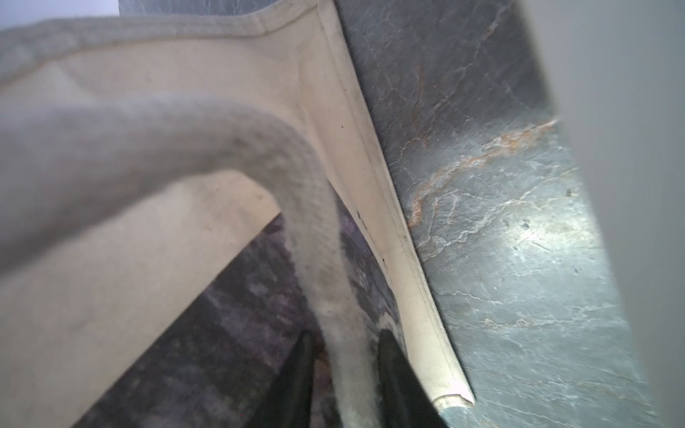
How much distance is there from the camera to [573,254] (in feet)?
0.415

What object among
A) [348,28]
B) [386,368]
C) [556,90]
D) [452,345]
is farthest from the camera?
[452,345]

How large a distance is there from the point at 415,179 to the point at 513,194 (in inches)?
2.30

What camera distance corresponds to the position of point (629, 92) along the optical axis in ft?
0.296

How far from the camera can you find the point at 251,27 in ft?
0.473

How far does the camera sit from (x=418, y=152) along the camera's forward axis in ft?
0.522

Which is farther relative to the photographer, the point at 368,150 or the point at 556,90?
the point at 368,150

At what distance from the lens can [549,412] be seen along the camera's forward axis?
18.4cm

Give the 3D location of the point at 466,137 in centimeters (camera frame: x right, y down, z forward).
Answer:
(6.8, -3.6, 13.6)

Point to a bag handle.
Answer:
(259, 144)

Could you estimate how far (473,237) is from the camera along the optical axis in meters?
0.160

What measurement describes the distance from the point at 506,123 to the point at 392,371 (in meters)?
0.119

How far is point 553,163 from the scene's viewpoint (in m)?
0.115

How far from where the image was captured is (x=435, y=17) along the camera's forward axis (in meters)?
0.121

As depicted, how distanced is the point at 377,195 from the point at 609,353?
16.2 centimetres

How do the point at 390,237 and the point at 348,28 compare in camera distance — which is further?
the point at 390,237

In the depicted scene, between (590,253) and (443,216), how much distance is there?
0.074 metres

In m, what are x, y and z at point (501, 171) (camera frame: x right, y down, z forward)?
(0.085, -0.018, 0.132)
